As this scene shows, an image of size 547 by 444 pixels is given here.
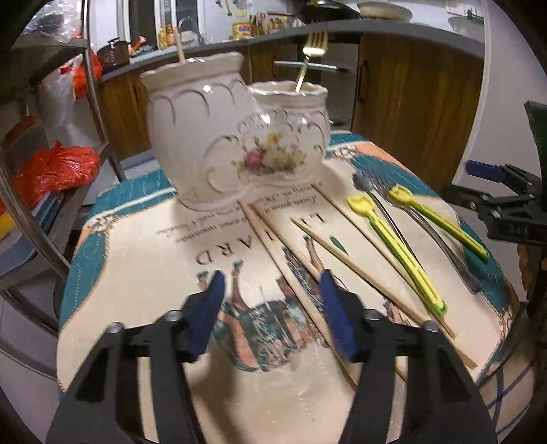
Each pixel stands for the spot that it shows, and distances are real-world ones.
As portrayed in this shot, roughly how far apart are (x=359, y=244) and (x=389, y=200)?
3.03 inches

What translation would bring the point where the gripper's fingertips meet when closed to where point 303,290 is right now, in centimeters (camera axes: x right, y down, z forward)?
(2.1, 0.8, 0.1)

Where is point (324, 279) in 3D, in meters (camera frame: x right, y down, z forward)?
(0.030, 0.031, 0.112)

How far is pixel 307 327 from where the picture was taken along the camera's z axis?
0.114 metres

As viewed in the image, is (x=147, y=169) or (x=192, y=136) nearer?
(x=192, y=136)

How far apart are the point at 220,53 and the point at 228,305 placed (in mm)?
1590

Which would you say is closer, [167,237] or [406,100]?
[167,237]

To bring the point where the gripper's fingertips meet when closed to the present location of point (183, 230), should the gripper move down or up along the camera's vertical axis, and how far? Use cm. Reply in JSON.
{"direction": "up", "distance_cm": 2.9}

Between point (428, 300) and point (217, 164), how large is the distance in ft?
0.611

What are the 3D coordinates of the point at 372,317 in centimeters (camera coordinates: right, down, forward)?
(4.0, 3.7, 7.1)

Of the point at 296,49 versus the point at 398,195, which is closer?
the point at 398,195

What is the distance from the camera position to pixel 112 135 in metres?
1.111

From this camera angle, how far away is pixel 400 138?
0.477 metres

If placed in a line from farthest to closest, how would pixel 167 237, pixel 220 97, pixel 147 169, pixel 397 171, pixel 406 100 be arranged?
pixel 147 169, pixel 406 100, pixel 397 171, pixel 167 237, pixel 220 97

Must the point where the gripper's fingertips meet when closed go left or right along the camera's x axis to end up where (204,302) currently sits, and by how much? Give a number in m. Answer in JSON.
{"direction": "left", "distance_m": 0.029}

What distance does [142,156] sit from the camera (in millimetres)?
1341

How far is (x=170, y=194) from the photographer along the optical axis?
8.25 inches

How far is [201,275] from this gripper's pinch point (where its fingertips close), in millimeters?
51

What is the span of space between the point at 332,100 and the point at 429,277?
2.482ft

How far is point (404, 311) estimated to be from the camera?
0.114 m

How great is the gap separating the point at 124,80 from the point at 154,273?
1537 mm

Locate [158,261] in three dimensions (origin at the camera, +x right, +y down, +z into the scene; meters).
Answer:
(-0.090, 0.030, 0.149)

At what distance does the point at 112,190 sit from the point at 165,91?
182 mm

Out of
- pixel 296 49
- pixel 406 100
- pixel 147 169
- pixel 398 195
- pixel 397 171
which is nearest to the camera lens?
pixel 398 195

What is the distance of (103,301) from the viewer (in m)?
0.118

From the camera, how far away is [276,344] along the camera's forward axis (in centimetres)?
10.7

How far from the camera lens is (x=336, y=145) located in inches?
11.05
